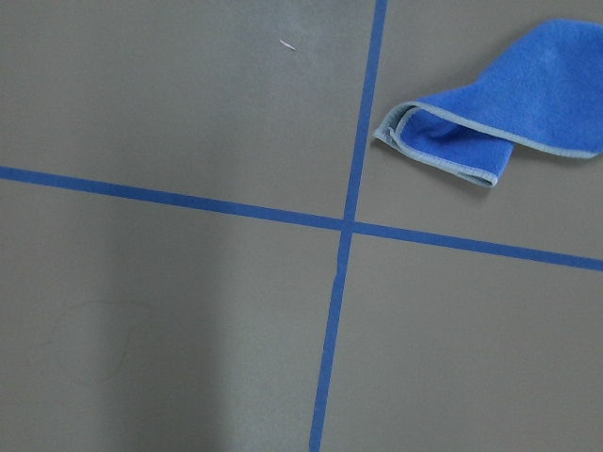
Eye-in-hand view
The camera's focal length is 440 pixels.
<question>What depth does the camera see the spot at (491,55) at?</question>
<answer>Around 39.5 centimeters.</answer>
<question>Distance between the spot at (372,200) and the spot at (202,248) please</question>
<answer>Around 15.3 centimeters.</answer>
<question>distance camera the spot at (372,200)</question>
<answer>Around 38.3 centimeters.</answer>
